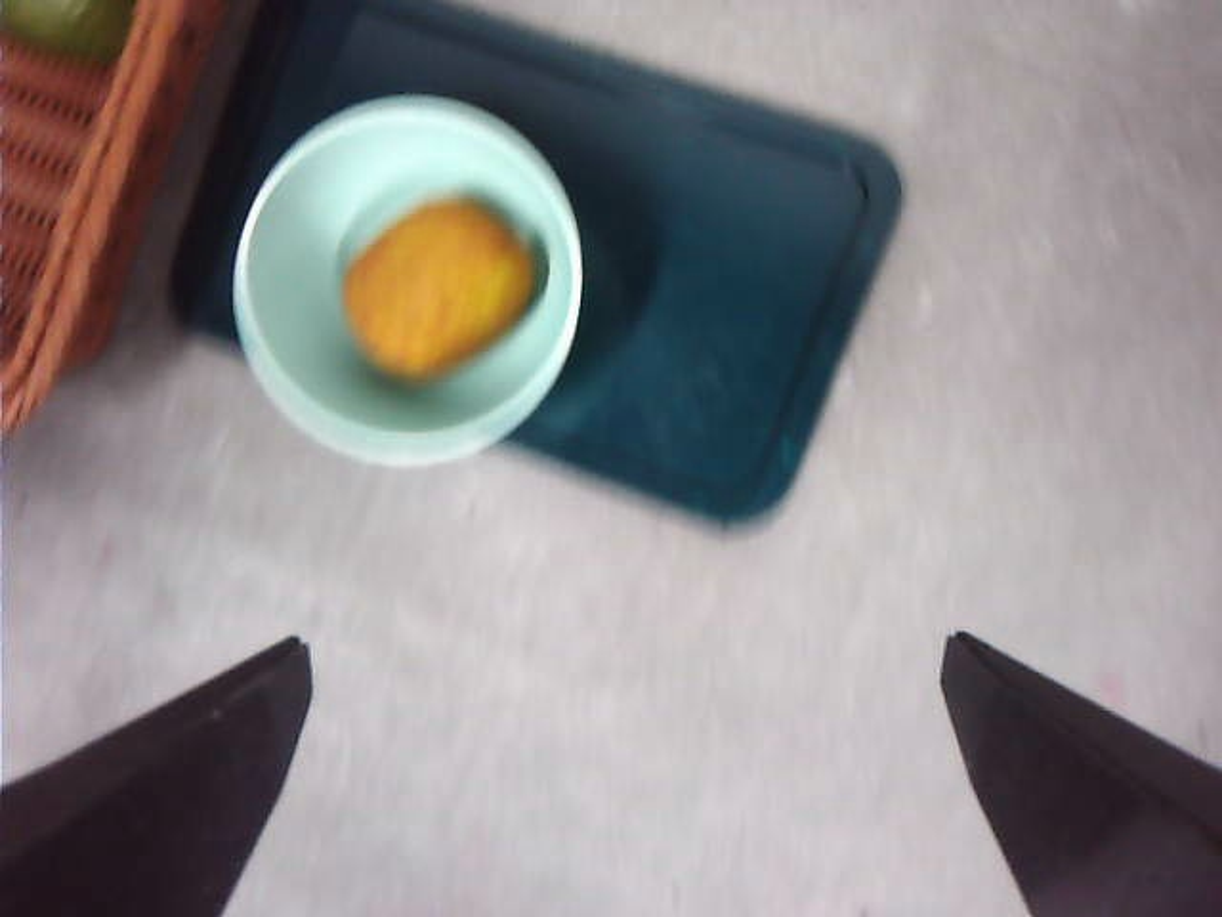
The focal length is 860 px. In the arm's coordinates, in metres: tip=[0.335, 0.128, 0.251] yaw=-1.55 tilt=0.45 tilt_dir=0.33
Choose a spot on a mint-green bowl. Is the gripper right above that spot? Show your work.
Mint-green bowl: at (384, 157)
Where the gripper would land: (705, 560)
Offset right in the image ≈ -0.113 m
Offset up in the image ≈ 0.146 m
Image right, in the arm's axes = (cos(yaw), sin(yaw)) = (cos(-1.55), sin(-1.55)) = (0.021, -1.000)
Image up, in the arm's axes = (-sin(yaw), cos(yaw)) = (1.000, 0.021)
Move = offset right · image right + offset up · image up = -0.113 · (0.021, -1.000) + 0.146 · (1.000, 0.021) = (0.144, 0.116) m
Goal = tip + move = (0.335, 0.128) + (0.144, 0.116) = (0.479, 0.244) m
Length of the move = √(0.144² + 0.116²) = 0.185 m
Lined up (within 0.02 m)? 0.185 ≥ 0.02, so no
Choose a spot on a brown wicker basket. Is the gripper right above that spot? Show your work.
Brown wicker basket: at (73, 237)
Where the gripper would land: (705, 560)
Offset right in the image ≈ -0.217 m
Offset up in the image ≈ 0.114 m
Image right, in the arm's axes = (cos(yaw), sin(yaw)) = (cos(-1.55), sin(-1.55)) = (0.021, -1.000)
Image up, in the arm's axes = (-sin(yaw), cos(yaw)) = (1.000, 0.021)
Move = offset right · image right + offset up · image up = -0.217 · (0.021, -1.000) + 0.114 · (1.000, 0.021) = (0.109, 0.219) m
Goal = tip + move = (0.335, 0.128) + (0.109, 0.219) = (0.444, 0.347) m
Length of the move = √(0.109² + 0.219²) = 0.245 m
Lined up (within 0.02 m)? 0.245 ≥ 0.02, so no
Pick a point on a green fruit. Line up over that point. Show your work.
Green fruit: at (86, 29)
Where the gripper would land: (705, 560)
Offset right in the image ≈ -0.222 m
Offset up in the image ≈ 0.193 m
Image right, in the arm's axes = (cos(yaw), sin(yaw)) = (cos(-1.55), sin(-1.55)) = (0.021, -1.000)
Image up, in the arm's axes = (-sin(yaw), cos(yaw)) = (1.000, 0.021)
Move = offset right · image right + offset up · image up = -0.222 · (0.021, -1.000) + 0.193 · (1.000, 0.021) = (0.188, 0.226) m
Goal = tip + move = (0.335, 0.128) + (0.188, 0.226) = (0.523, 0.354) m
Length of the move = √(0.188² + 0.226²) = 0.294 m
Lined up to begin with (within 0.02 m)? 0.294 ≥ 0.02, so no
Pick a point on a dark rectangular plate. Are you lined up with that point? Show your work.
Dark rectangular plate: at (736, 220)
Where the gripper would land: (705, 560)
Offset right in the image ≈ 0.012 m
Offset up in the image ≈ 0.134 m
Image right, in the arm's axes = (cos(yaw), sin(yaw)) = (cos(-1.55), sin(-1.55)) = (0.021, -1.000)
Image up, in the arm's axes = (-sin(yaw), cos(yaw)) = (1.000, 0.021)
Move = offset right · image right + offset up · image up = 0.012 · (0.021, -1.000) + 0.134 · (1.000, 0.021) = (0.134, -0.009) m
Goal = tip + move = (0.335, 0.128) + (0.134, -0.009) = (0.469, 0.119) m
Length of the move = √(0.134² + (-0.009)²) = 0.134 m
Lined up (within 0.02 m)? 0.134 ≥ 0.02, so no
